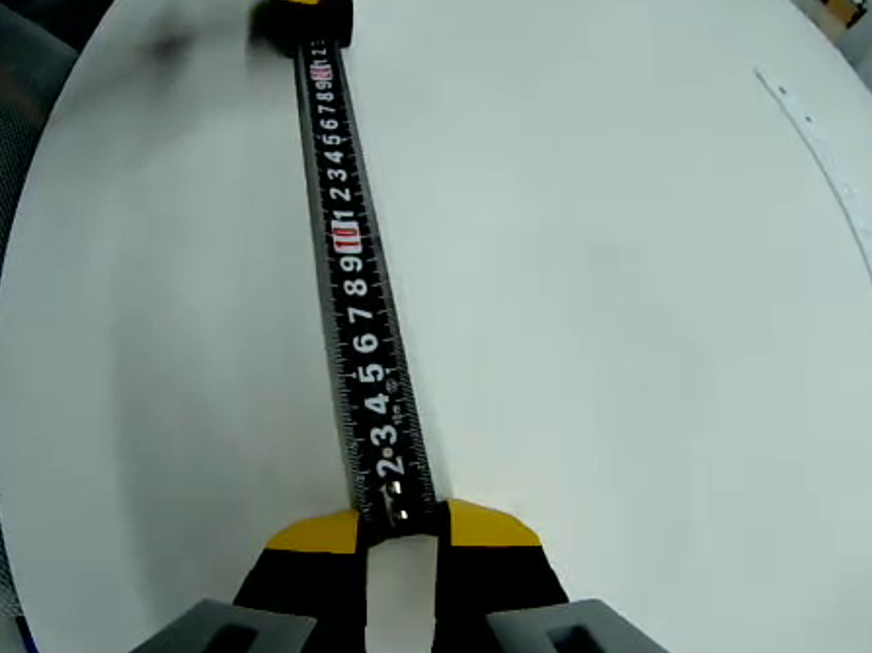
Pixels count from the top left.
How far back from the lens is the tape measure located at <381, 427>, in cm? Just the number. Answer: 11.3
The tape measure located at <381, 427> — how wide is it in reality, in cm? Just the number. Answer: 2.1
